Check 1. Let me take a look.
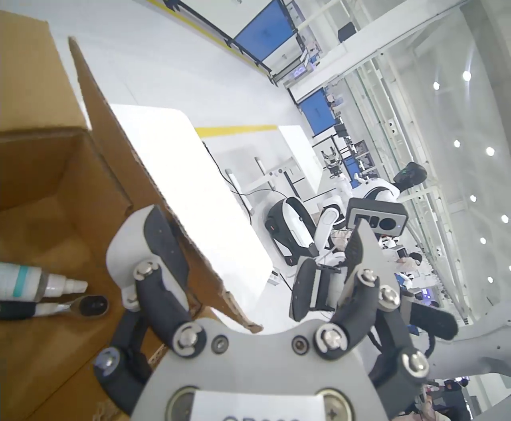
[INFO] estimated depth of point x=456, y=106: 4.71 m
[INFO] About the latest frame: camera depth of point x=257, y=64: 4.38 m
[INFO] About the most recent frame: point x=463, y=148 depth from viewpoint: 4.91 m
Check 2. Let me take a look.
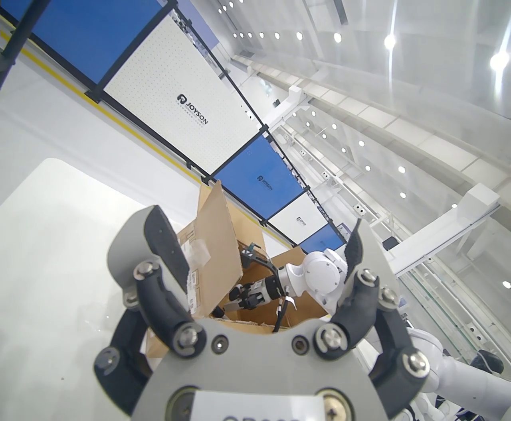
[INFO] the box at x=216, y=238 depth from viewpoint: 0.31 m
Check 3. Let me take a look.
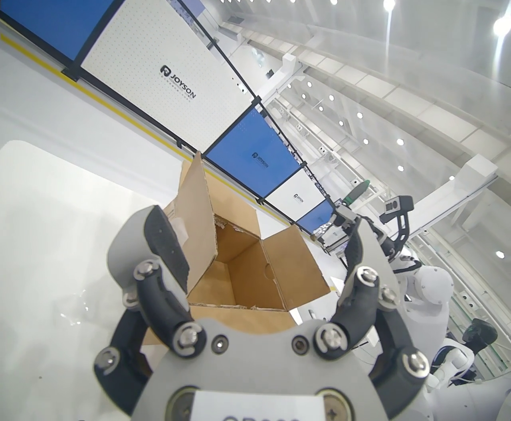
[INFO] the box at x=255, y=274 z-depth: 0.56 m
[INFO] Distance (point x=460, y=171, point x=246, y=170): 5.58 m
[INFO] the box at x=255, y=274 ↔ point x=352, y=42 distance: 7.78 m
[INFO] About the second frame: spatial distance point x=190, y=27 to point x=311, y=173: 5.98 m
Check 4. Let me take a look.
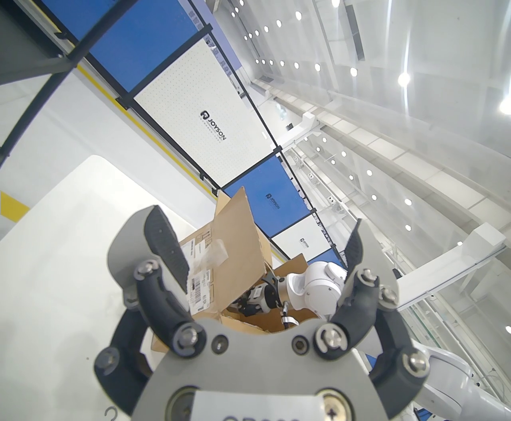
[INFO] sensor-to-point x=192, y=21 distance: 1.66 m
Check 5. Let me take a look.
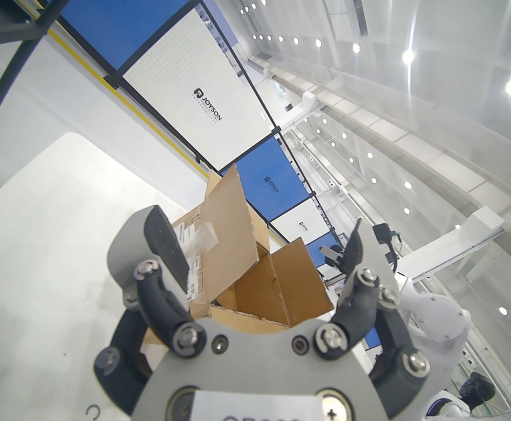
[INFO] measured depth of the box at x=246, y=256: 0.25 m
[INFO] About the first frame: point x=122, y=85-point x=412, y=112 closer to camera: Point x=122, y=85
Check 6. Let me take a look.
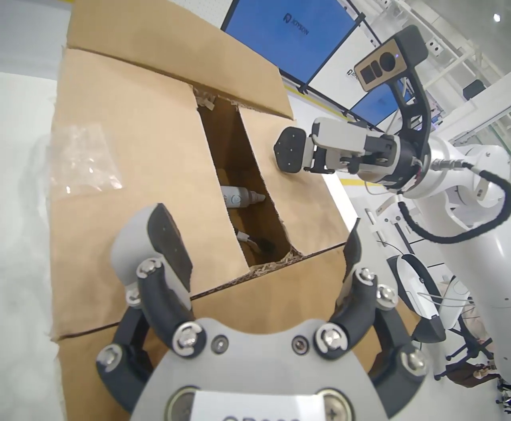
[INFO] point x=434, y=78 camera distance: 4.24 m
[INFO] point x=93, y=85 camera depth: 0.15 m
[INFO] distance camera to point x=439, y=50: 3.84 m
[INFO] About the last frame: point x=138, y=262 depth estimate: 0.08 m
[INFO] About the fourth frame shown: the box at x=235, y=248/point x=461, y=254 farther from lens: Point x=461, y=254
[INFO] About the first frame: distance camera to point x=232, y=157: 2.04 m
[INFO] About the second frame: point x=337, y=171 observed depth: 7.49 m
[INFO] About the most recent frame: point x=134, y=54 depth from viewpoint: 0.18 m
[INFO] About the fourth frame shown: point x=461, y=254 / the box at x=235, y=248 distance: 7.67 m
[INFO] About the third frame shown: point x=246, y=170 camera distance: 3.16 m
